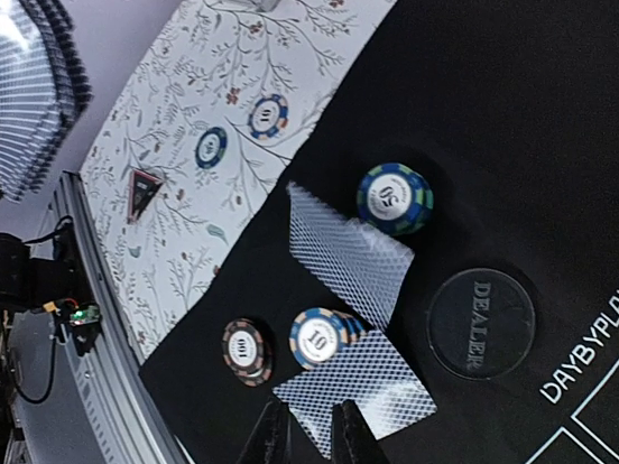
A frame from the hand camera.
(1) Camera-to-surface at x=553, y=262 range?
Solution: 16.9 centimeters
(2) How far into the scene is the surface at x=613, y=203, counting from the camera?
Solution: 15.3 centimeters
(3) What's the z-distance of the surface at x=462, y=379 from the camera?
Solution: 18.6 centimeters
